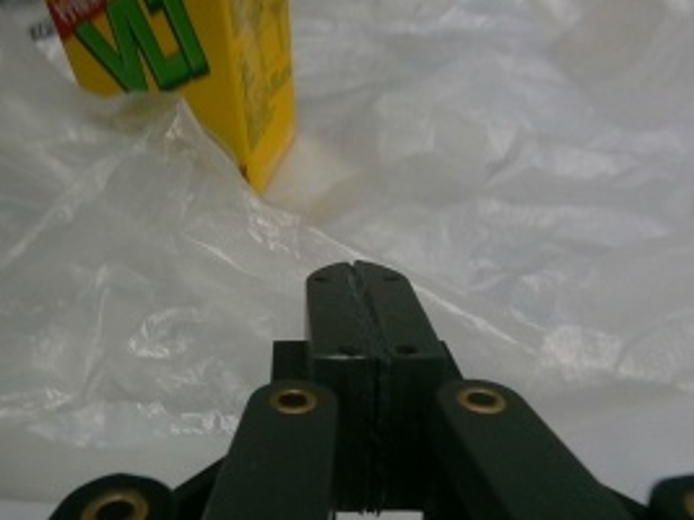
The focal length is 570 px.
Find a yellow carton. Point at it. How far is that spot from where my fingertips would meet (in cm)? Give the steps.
Where the fingertips would meet: at (347, 305), depth: about 11.2 cm
Yellow carton: at (167, 24), depth: about 15.9 cm
Forward = object depth - fingertip depth = 15.9 - 11.2 = 4.7 cm
Right of the fingertips: about -4.7 cm
Down from the fingertips: about -7.6 cm
Total distance = sqrt(forward^2 + right^2 + down^2) = sqrt(4.7^2 + (-4.7)^2 + (-7.6)^2) = 10.1 cm
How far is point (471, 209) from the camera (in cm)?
19.0
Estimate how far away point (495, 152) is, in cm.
20.4
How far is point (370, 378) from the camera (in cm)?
7.9
